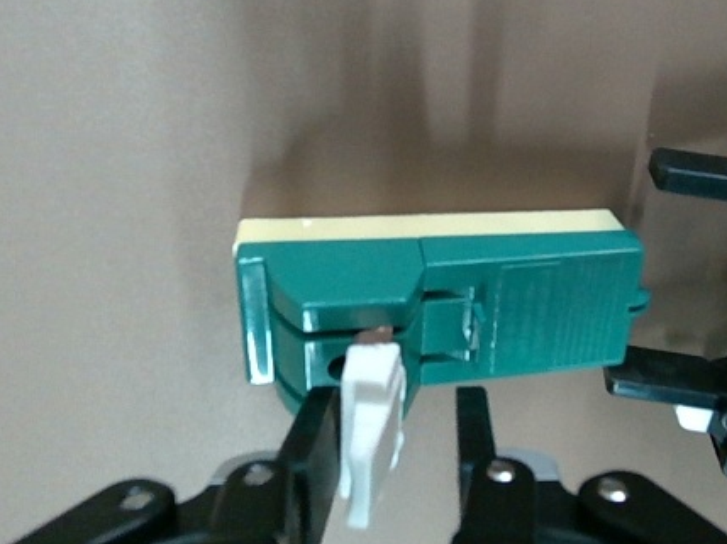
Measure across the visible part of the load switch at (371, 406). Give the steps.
Actual size ≈ 4.0 cm
Edges: (369, 519), (373, 343)
Size in the image = √((373 − 369)² + (519 − 343)²) = 176 px
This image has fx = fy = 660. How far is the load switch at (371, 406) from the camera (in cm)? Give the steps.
Depth = focal length × actual size / size in the image = 660 × 4.0 / 176 = 15.0 cm
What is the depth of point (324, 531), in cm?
12.4
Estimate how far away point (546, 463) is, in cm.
12.7
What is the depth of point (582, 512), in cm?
11.0
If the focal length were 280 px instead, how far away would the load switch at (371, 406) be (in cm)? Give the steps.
Depth = focal length × actual size / size in the image = 280 × 4.0 / 176 = 6.4 cm
